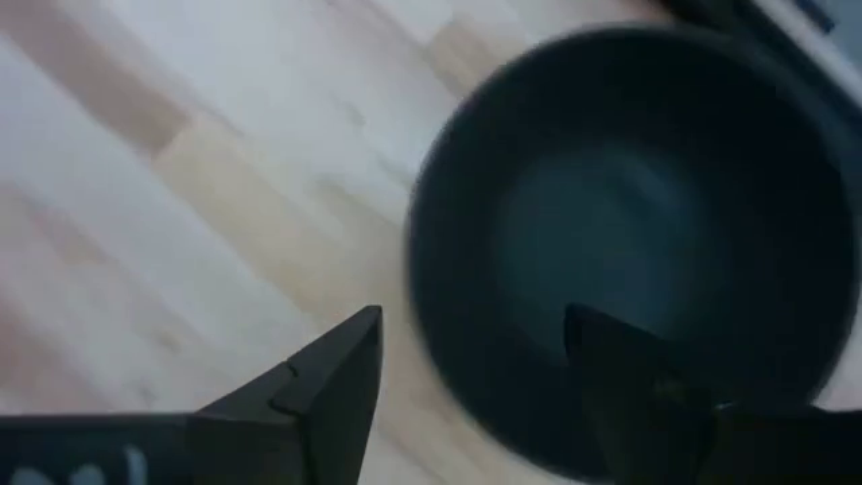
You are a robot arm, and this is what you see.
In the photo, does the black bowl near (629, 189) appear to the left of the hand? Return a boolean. False
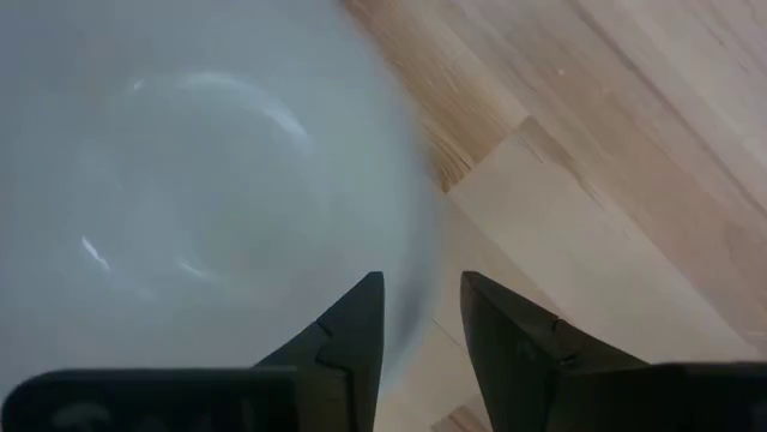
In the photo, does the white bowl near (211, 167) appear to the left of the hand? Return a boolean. True
